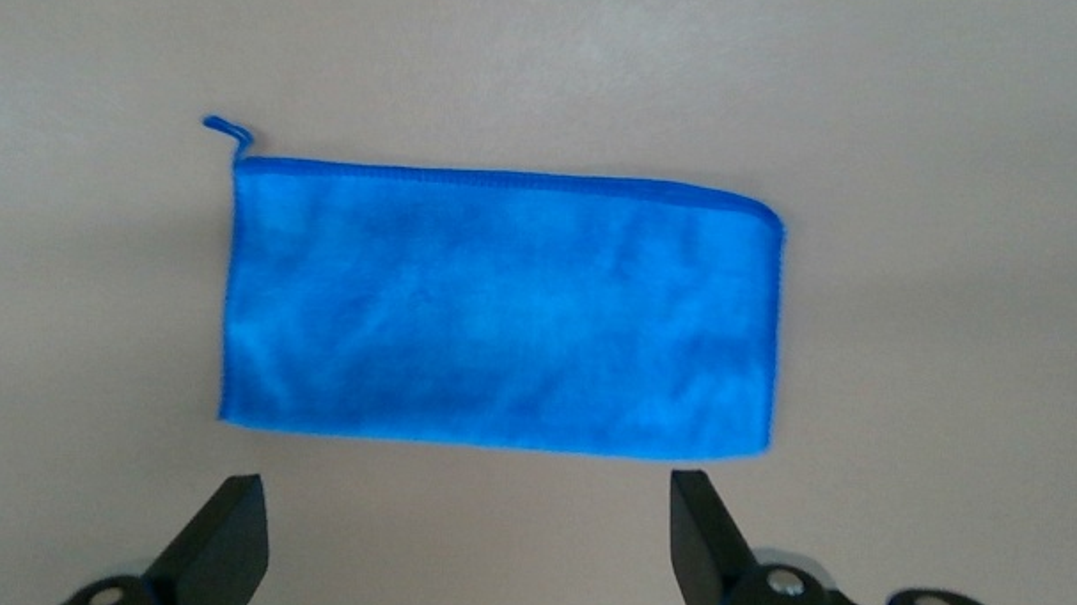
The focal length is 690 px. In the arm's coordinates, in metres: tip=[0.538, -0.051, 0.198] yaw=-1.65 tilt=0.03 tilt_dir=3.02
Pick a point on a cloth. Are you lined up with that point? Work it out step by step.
Cloth: pixel (476, 307)
Going straight down, the gripper lands at: (489, 293)
Offset right in the image ~ -0.007 m
Offset up in the image ~ -0.008 m
Image right, in the arm's axes = (cos(yaw), sin(yaw)) = (cos(-1.65), sin(-1.65)) = (-0.079, -0.997)
Image up, in the arm's axes = (-sin(yaw), cos(yaw)) = (0.997, -0.079)
Move = offset right * image right + offset up * image up = -0.007 * (-0.079, -0.997) + (-0.008) * (0.997, -0.079) = (-0.007, 0.008) m
New position = tip + move = (0.538, -0.051) + (-0.007, 0.008) = (0.531, -0.043) m
Length of the move = sqrt((-0.007)**2 + 0.008**2) = 0.011 m
Lined up (within 0.02 m)? 0.011 < 0.02, so yes
